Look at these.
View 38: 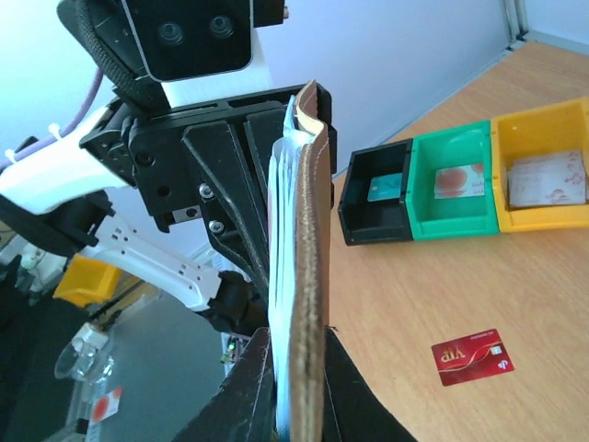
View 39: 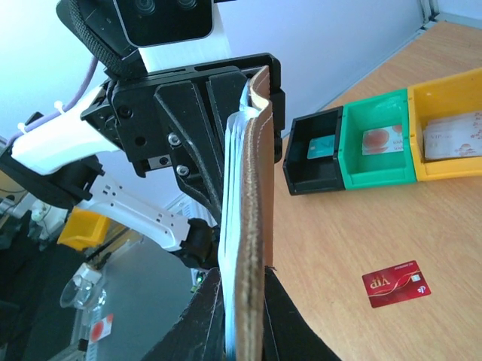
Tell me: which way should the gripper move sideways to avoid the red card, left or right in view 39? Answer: left
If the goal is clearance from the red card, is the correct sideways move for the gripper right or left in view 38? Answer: left
